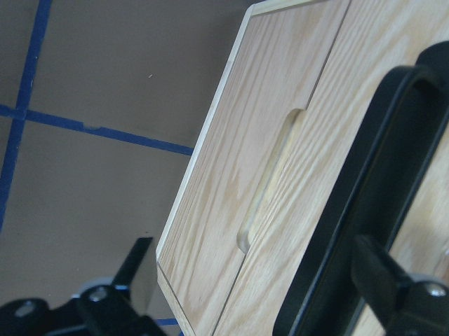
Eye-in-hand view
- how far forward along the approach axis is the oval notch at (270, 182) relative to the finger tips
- 10.2 cm
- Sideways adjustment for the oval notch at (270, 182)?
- 1.8 cm right
